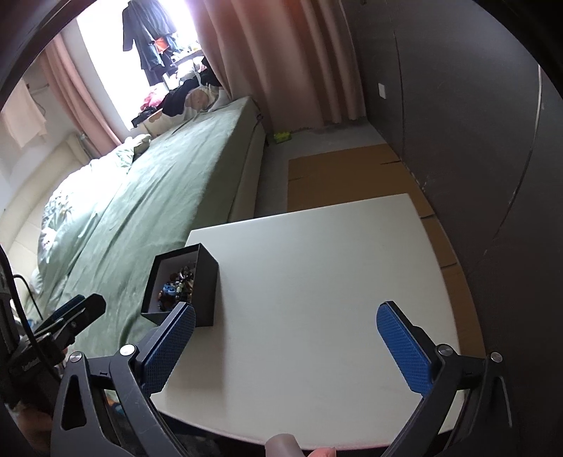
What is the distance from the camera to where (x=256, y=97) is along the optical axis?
4.170ft

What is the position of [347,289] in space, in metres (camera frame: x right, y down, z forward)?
(0.079, 0.060, 0.261)

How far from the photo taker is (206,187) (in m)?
0.57

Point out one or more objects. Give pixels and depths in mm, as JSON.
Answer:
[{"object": "bare table", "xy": [317, 274], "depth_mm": 288}, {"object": "box", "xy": [201, 281], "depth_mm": 284}]

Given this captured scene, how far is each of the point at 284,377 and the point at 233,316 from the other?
0.367 ft

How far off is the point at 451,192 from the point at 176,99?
1.85m

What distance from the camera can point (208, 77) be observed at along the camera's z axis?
117.3 cm

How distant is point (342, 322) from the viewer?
23.6 cm

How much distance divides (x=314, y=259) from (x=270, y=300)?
3.25 inches

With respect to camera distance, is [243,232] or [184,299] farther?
[243,232]

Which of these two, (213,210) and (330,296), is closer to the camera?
(330,296)

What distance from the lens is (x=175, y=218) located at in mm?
493

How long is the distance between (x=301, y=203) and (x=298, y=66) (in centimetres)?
93.3

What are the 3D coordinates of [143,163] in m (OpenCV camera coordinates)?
(-0.829, -0.458, 1.021)

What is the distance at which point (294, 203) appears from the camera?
1.04 m

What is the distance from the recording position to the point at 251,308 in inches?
11.20

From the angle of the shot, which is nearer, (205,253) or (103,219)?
(205,253)

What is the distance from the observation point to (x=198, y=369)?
9.48 inches
